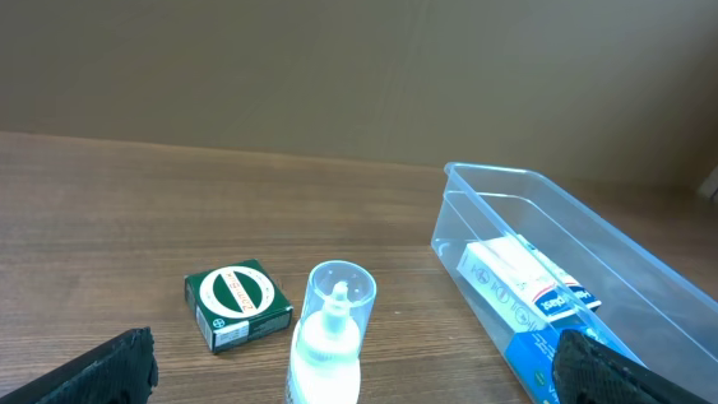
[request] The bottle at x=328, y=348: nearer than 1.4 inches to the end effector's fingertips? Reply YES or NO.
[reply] NO
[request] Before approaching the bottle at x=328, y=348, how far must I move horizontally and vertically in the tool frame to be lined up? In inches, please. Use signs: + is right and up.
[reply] (-0.4, -2.4)
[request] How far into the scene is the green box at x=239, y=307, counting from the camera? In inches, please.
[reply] 12.1
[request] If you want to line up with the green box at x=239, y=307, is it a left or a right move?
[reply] left
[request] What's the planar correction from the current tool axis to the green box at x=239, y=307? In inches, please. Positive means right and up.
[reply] (-3.4, -5.2)
